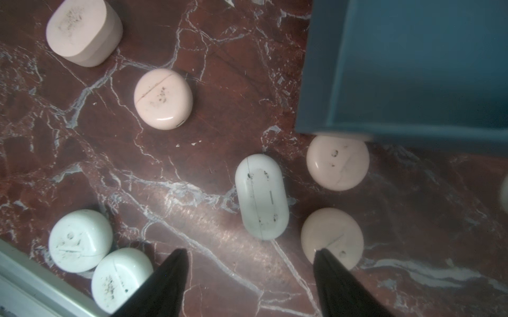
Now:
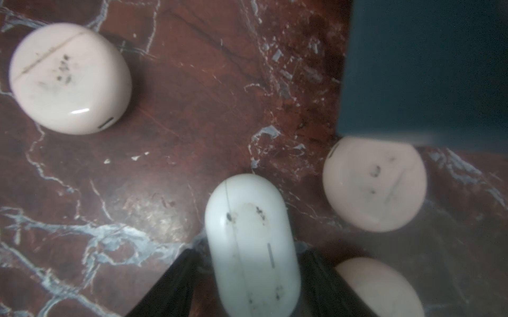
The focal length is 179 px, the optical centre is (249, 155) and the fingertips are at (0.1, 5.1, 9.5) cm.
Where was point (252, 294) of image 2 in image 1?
[261, 217]
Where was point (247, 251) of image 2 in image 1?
[258, 195]
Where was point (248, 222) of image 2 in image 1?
[259, 179]
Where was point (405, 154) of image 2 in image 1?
[354, 144]
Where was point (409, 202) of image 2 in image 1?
[356, 172]
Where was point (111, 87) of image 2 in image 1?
[185, 103]
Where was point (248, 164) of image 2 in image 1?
[260, 149]
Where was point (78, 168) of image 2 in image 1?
[161, 149]
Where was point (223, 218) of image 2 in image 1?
[245, 176]
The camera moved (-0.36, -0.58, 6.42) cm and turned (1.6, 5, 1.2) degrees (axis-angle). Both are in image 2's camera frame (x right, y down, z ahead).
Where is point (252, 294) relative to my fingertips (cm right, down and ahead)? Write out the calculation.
Match in image 1: (261, 217)
Lens distortion: small
Corrected for the turn = (261, 217) rotated by (-1.6, -5, -1.2) degrees = (247, 222)
Parallax in y = 222 - 294 = -72 px
Pixels from centre = 222 - 155 = 67 px
Depth = (focal length * move down - pixels from centre * move ahead) / parallax = (179 * (-0.58) - 67 * 6.42) / (-72) = (-103.82 - 430.14) / (-72) = -533.96 / (-72) = 7.4 cm
Right of the camera ~ 0.1 cm
Down from the camera ~ 5.4 cm
Offset = (right, down, depth) - fingertips = (0.1, 5.4, 7.4) - (0.1, 5.1, 9.5) = (0.0, 0.3, -2.1) cm
Between the fingers? yes
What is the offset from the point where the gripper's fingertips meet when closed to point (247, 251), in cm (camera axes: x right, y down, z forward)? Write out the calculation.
Match in image 1: (258, 195)
Lens distortion: small
Corrected for the turn = (258, 195) rotated by (-1.6, -5, -1.2) degrees = (243, 200)
Parallax in y = 200 - 251 = -51 px
Pixels from centre = 200 - 155 = 45 px
Depth = (focal length * move down - pixels from centre * move ahead) / parallax = (179 * (-0.58) - 45 * 6.42) / (-51) = (-103.82 - 288.9) / (-51) = -392.72 / (-51) = 7.7 cm
Right of the camera ~ -0.1 cm
Down from the camera ~ 3.9 cm
Offset = (right, down, depth) - fingertips = (-0.1, 3.9, 7.7) - (0.1, 5.1, 9.5) = (-0.2, -1.2, -1.8) cm
Between the fingers? no
